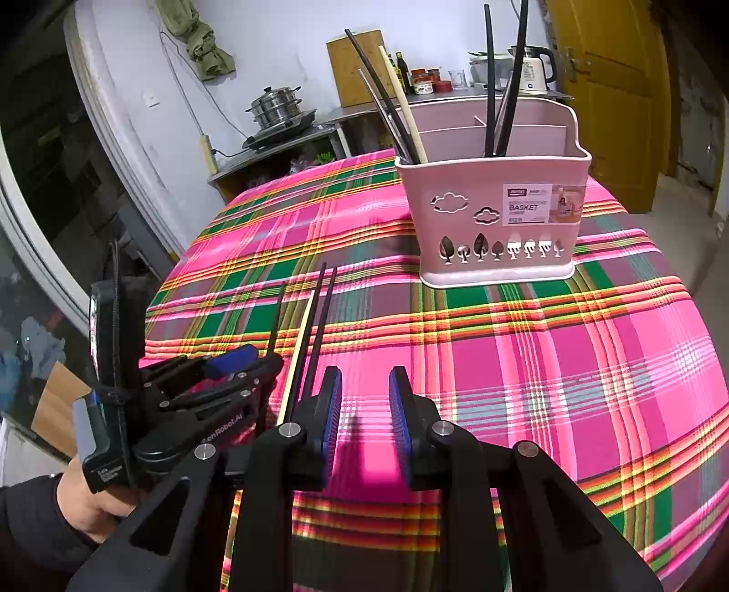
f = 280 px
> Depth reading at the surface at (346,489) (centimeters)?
That's 14.8 cm.
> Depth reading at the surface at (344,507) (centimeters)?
That's 14.0 cm.
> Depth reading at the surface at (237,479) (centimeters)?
That's 6.3 cm.
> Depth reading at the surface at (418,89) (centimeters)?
That's 110.9 cm.
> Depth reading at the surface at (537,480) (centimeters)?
That's 5.2 cm.
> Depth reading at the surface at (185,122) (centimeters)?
That's 100.2 cm.
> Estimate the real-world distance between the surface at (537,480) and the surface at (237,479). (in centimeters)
About 8.3 cm apart.
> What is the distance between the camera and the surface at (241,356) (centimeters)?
Looks like 22.8 cm.
